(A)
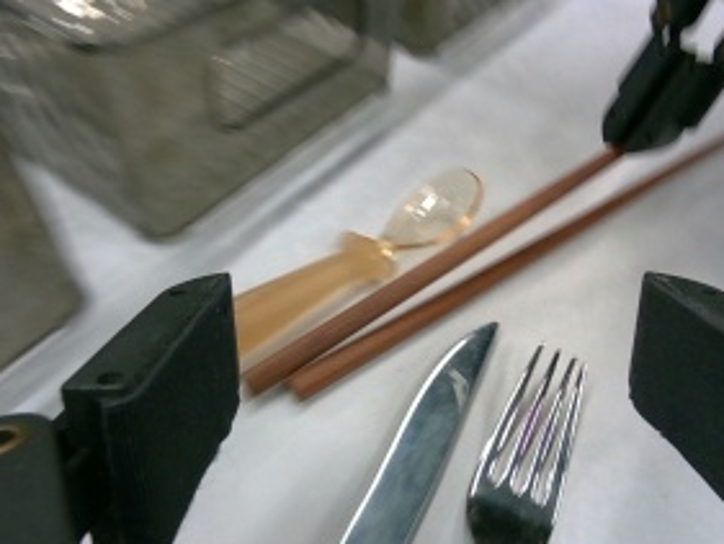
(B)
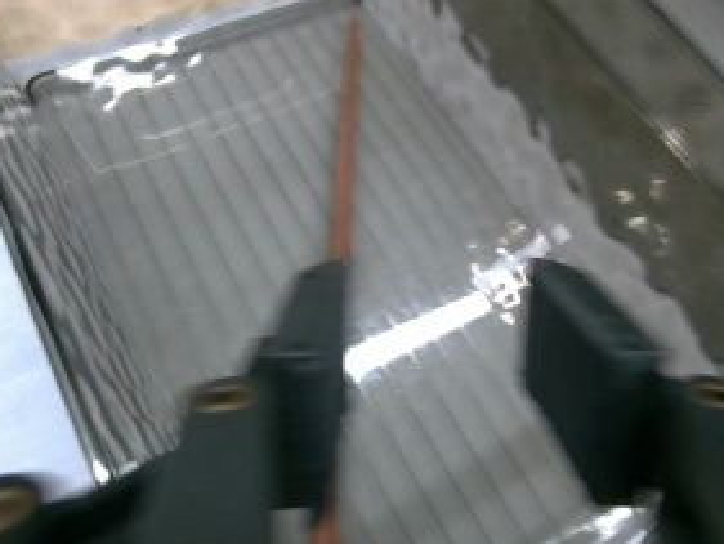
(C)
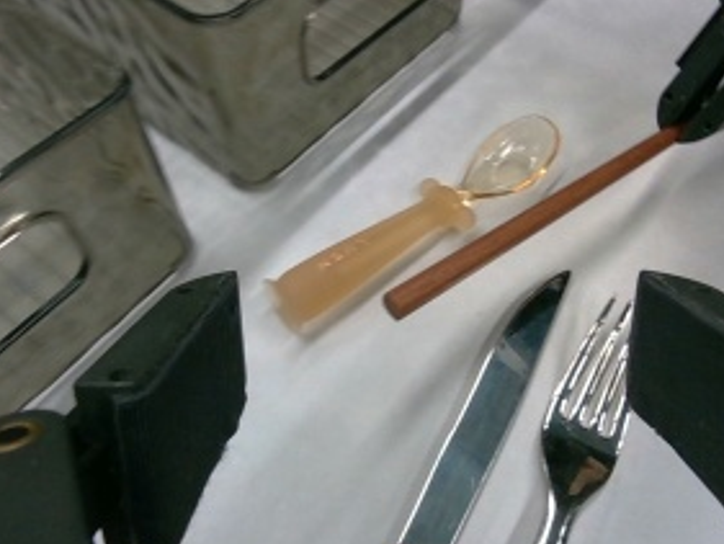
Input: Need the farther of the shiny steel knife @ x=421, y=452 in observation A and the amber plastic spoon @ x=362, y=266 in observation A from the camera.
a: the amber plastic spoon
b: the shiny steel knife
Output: a
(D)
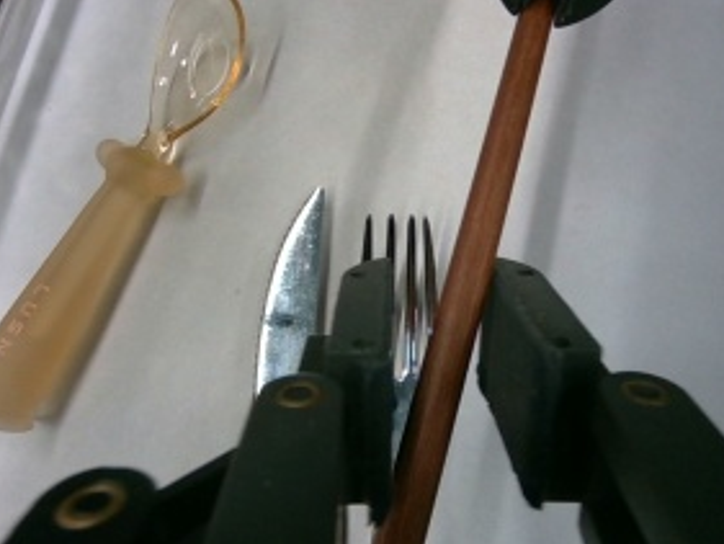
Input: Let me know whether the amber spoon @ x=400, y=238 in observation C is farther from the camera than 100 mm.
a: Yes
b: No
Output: a
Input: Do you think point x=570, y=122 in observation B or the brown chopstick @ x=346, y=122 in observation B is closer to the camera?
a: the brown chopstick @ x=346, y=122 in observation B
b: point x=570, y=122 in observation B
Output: b
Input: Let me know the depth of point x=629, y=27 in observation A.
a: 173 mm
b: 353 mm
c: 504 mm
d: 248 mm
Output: b
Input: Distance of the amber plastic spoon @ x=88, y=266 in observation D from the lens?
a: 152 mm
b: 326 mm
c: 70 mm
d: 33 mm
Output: a
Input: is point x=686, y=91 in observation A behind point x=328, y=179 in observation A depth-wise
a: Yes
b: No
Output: b
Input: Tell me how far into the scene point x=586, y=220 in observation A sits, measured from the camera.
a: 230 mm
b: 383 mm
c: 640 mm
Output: a
